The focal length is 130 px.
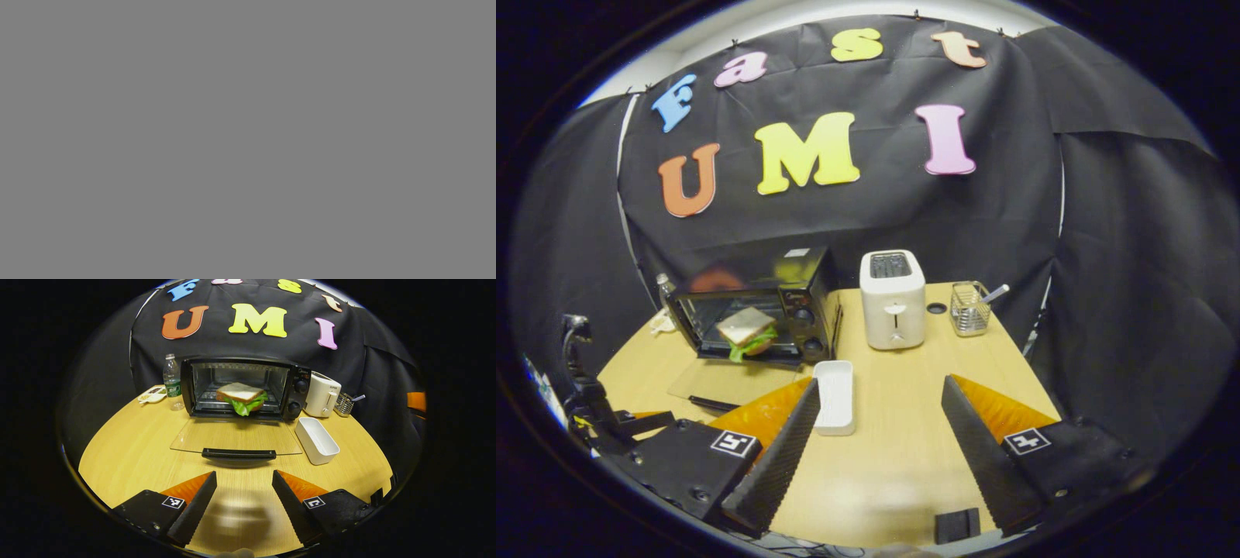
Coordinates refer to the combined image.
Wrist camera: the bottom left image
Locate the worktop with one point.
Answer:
[128,449]

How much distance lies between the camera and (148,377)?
57.7 cm

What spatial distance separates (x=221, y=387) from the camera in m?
0.353

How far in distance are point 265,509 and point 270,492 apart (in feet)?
0.134

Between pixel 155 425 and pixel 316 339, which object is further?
pixel 316 339

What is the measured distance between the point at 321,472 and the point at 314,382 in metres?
0.299

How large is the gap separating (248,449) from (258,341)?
62.7cm

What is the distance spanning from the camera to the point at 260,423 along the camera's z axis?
36.3cm

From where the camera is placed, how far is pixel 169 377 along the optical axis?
301 mm

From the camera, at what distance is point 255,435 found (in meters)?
0.318

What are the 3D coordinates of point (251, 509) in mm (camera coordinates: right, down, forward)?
(8, 163, 156)

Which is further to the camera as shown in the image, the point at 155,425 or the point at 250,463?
the point at 155,425

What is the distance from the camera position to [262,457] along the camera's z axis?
0.211 meters

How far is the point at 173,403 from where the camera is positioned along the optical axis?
1.173ft

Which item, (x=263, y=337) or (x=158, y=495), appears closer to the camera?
(x=158, y=495)

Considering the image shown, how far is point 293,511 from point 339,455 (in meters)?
0.282

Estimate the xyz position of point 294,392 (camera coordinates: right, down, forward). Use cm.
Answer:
(12.6, -8.9, 29.9)

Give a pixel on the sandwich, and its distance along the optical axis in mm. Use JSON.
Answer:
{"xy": [241, 397], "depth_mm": 315}

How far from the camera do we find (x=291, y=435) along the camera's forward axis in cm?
32.5
